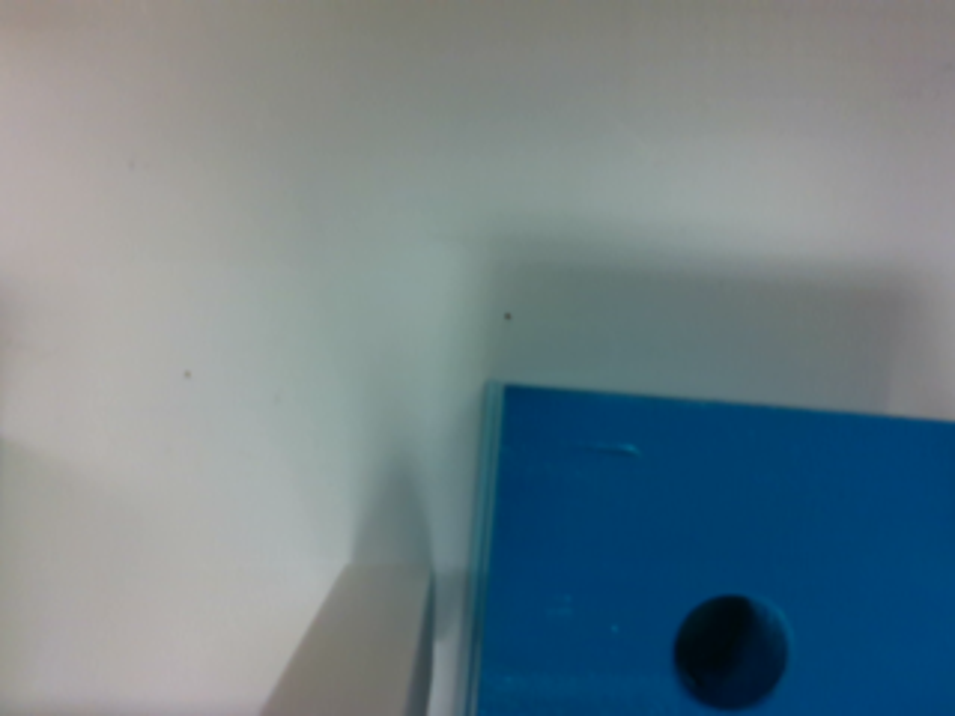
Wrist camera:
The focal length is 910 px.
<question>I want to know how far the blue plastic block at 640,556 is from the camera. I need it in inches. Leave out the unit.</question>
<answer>4.9</answer>
